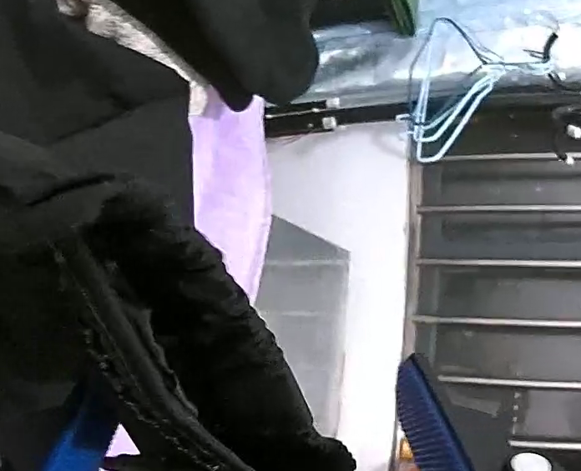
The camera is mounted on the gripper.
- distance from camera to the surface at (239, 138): 0.66 m
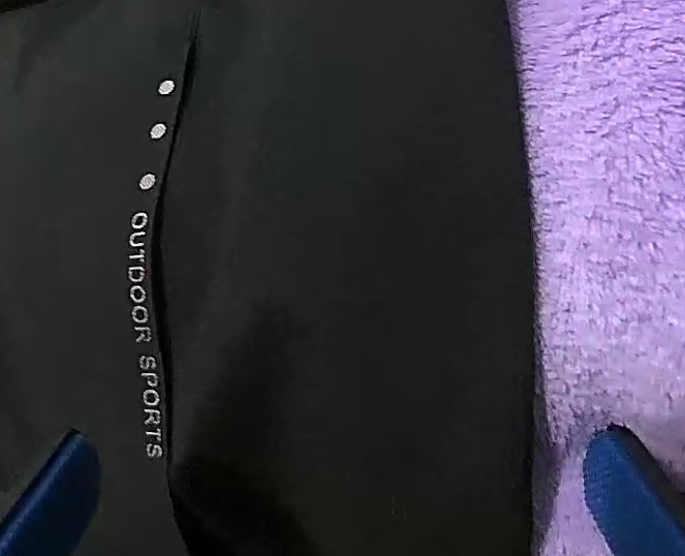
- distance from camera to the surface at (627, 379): 0.08 m
